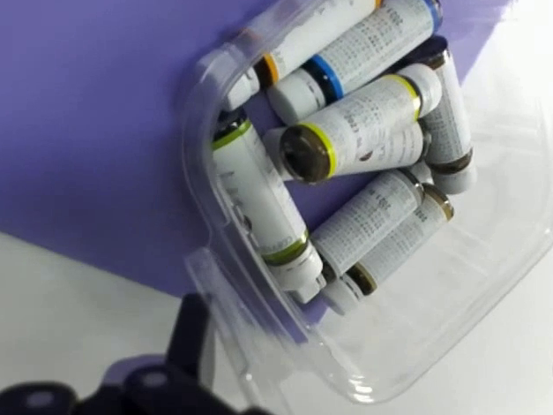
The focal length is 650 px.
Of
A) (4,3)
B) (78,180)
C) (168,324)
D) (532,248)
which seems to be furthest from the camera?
(532,248)

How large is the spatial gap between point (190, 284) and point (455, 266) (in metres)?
0.177

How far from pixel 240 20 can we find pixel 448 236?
185 mm

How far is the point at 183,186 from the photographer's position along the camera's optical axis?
0.267 metres

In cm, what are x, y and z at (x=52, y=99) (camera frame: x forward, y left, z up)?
(22.7, 7.8, 3.7)

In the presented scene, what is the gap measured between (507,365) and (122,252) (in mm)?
321

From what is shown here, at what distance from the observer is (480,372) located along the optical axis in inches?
17.60

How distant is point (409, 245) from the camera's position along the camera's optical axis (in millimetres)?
324

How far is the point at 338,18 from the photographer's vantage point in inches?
9.94

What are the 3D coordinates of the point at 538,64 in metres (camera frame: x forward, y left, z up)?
(0.360, -0.143, 0.077)

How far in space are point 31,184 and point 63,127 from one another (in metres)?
0.024

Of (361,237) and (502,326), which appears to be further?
(502,326)

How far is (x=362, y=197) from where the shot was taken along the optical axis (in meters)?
0.310

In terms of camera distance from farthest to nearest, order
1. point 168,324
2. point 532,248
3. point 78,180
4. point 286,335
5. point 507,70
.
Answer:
point 532,248, point 507,70, point 286,335, point 168,324, point 78,180

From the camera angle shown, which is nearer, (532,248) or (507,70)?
(507,70)

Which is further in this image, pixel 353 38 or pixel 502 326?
pixel 502 326

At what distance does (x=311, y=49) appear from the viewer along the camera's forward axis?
0.252 meters

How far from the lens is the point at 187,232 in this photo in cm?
27.5

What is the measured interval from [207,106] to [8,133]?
2.79 inches

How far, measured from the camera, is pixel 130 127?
24.6 cm

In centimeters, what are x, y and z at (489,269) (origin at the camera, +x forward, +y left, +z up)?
(40.7, -13.4, -3.9)

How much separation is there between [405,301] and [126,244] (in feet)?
0.587

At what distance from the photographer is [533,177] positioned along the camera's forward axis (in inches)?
15.62
